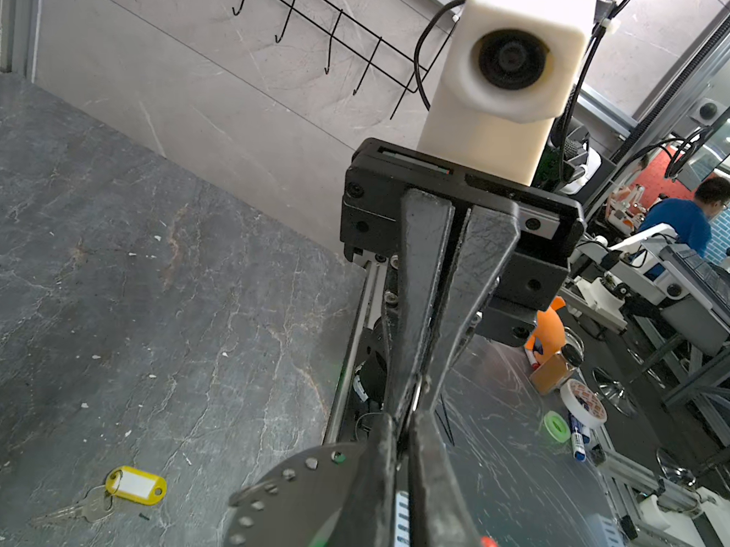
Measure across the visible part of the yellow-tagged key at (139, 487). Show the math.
Physical size ≈ 5.0 cm
Opposite edges: (107, 477), (164, 495)
Size in pixels = √((164 - 107)² + (495 - 477)²) = 60 px
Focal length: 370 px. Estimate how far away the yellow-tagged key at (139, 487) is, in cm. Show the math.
Depth = focal length · physical size / size in pixels = 370 · 5.0 / 60 = 30.8 cm
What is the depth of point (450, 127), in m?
0.151
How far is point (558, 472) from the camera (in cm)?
61.1
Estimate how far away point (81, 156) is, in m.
0.581
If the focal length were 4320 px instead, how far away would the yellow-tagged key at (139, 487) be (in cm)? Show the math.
Depth = focal length · physical size / size in pixels = 4320 · 5.0 / 60 = 360.0 cm
